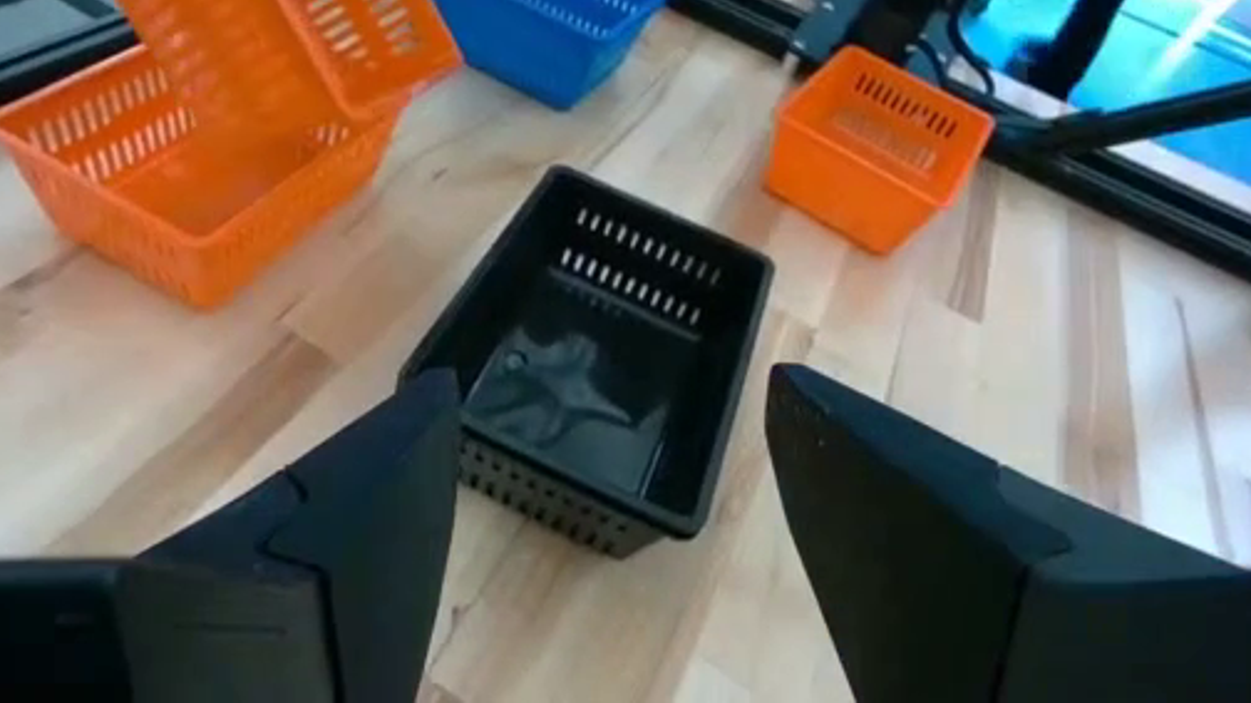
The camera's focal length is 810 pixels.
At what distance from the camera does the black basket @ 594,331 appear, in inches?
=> That's 15.0 inches.
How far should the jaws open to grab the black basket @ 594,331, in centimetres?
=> Around 11.2 centimetres across.
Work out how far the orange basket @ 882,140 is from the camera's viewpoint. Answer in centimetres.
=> Looks like 59.0 centimetres.
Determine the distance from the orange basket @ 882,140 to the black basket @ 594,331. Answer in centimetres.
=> Roughly 33.2 centimetres in a straight line.
